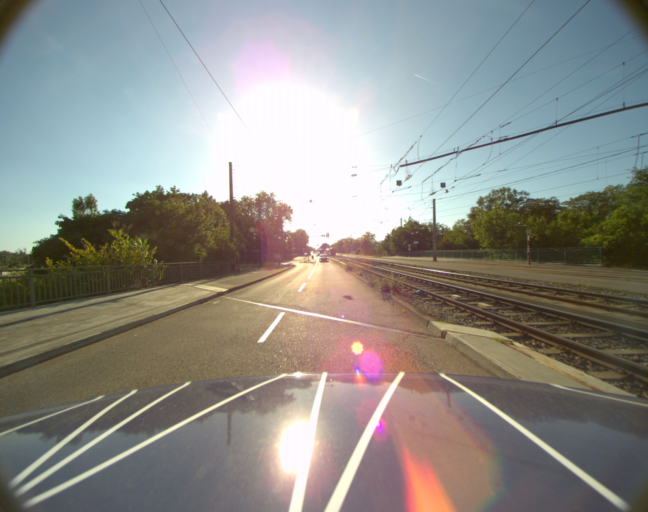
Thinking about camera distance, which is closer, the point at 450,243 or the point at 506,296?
the point at 506,296

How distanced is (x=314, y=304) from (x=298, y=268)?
68.4 ft

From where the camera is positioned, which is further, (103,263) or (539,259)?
(539,259)

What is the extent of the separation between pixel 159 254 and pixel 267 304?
510 inches

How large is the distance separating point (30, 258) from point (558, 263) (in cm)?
4500

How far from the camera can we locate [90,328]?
528 centimetres

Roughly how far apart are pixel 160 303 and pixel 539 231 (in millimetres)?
34661

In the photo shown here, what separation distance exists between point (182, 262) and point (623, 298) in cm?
2190

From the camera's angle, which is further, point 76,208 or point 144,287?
point 76,208

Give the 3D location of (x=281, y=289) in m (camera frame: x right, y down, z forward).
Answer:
(-2.29, 1.61, 11.75)

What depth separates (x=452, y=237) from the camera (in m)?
54.3

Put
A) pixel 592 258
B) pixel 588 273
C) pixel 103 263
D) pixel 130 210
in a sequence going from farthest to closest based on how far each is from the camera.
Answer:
1. pixel 130 210
2. pixel 592 258
3. pixel 588 273
4. pixel 103 263

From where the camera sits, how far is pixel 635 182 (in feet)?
104

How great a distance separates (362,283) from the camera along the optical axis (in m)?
12.5

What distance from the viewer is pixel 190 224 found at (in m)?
21.4

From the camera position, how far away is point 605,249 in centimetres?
1688

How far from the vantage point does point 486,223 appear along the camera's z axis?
93.3ft

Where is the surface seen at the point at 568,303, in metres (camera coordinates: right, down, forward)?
(7.35, 1.37, 6.88)

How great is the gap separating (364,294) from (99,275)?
1068 centimetres

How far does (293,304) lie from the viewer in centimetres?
806

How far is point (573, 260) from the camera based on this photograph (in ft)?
61.8

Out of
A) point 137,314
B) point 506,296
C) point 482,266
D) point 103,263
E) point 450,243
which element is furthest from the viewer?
point 450,243

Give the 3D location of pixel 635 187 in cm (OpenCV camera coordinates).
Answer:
(4228, -973, 3101)
